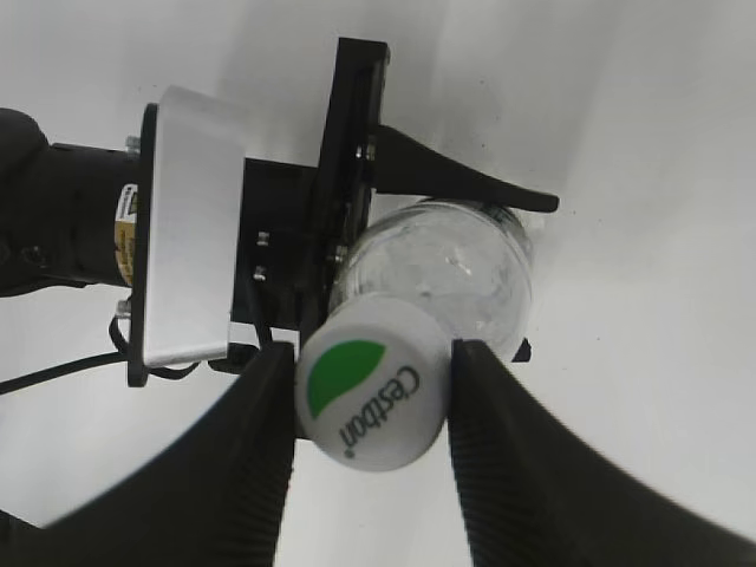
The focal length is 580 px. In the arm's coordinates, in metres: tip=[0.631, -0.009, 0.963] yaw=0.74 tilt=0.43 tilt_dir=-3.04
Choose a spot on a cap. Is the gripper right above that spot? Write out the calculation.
Cap: at (372, 401)
Spot straight below the gripper: (375, 383)
Offset right in the picture ≈ 0.002 m
Offset up in the picture ≈ -0.001 m
Picture right, in the arm's axes = (cos(yaw), sin(yaw)) = (cos(0.74), sin(0.74)) = (0.738, 0.674)
Picture up, in the arm's axes = (-sin(yaw), cos(yaw)) = (-0.674, 0.738)
Move = offset right * picture right + offset up * picture up = 0.002 * (0.738, 0.674) + (-0.001) * (-0.674, 0.738) = (0.002, 0.001) m
Goal = tip + move = (0.631, -0.009) + (0.002, 0.001) = (0.633, -0.008) m
Length of the move = sqrt(0.002^2 + 0.001^2) = 0.002 m
Lined up (within 0.02 m)? 0.002 < 0.02, so yes
